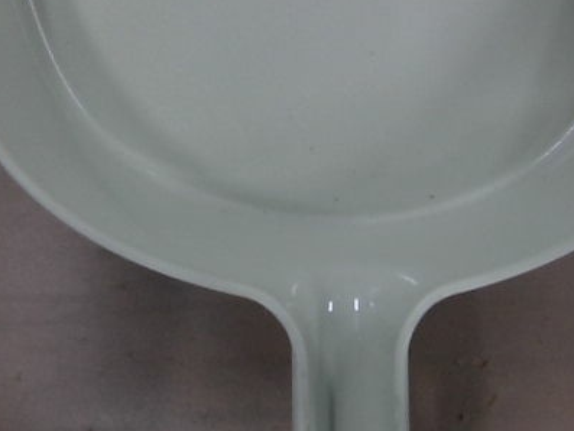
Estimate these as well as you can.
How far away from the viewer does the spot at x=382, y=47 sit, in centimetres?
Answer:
22.5 centimeters
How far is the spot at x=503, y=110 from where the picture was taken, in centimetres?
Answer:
22.3 centimeters
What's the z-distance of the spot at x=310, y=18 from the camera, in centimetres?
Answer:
22.5 centimeters
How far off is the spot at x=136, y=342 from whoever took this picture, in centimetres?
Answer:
23.9 centimeters
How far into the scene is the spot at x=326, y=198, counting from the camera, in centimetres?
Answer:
22.9 centimeters
